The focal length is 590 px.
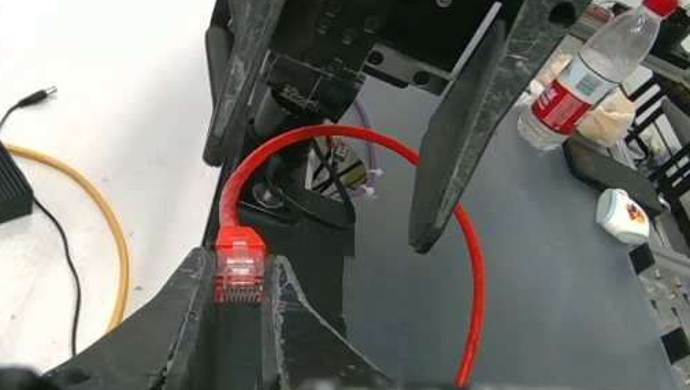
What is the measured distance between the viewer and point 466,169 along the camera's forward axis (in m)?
0.177

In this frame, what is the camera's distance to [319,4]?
0.214m

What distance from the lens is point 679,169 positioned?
2.079 metres

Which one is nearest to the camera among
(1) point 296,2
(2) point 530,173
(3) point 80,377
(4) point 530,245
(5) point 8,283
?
(3) point 80,377

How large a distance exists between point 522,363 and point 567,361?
5.9cm

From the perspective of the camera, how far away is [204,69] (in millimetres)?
628

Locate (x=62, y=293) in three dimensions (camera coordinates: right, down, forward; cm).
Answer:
(-20.1, 7.0, 39.7)

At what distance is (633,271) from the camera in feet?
2.471

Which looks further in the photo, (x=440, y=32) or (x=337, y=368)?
(x=440, y=32)

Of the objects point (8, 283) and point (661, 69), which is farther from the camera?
point (661, 69)

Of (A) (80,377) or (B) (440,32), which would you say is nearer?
(A) (80,377)

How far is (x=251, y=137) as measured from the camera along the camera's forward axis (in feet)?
1.788

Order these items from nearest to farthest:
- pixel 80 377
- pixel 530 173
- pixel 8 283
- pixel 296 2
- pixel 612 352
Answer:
pixel 80 377, pixel 296 2, pixel 8 283, pixel 612 352, pixel 530 173

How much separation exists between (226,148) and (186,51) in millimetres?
510

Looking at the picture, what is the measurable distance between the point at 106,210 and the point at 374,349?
24.7 cm

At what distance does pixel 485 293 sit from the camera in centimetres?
60.5

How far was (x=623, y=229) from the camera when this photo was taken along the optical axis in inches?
30.05

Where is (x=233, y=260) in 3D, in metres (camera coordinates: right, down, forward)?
(-0.026, 0.015, 0.137)

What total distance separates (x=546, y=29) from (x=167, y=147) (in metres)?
0.414

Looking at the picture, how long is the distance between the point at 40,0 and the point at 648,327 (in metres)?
0.743

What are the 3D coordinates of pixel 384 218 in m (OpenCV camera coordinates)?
(0.037, 0.023, 0.606)

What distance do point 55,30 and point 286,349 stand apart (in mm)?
586

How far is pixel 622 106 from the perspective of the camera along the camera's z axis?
0.883 meters
